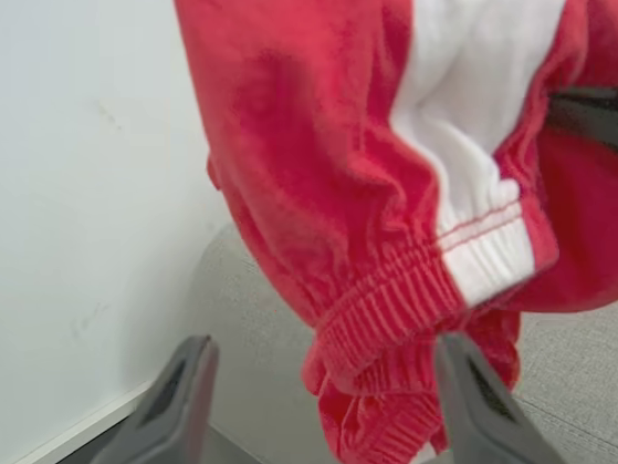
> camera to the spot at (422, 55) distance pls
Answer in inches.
Around 4.8 inches.
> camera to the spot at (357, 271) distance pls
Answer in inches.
Around 4.9 inches.
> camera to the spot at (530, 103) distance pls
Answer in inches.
Around 5.1 inches.
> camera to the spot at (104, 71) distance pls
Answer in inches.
Around 22.2 inches.
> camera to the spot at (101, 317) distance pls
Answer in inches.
Around 25.2 inches.
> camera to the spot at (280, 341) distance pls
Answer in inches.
Around 19.4 inches.
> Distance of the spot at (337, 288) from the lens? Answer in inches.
I'd estimate 5.0 inches.
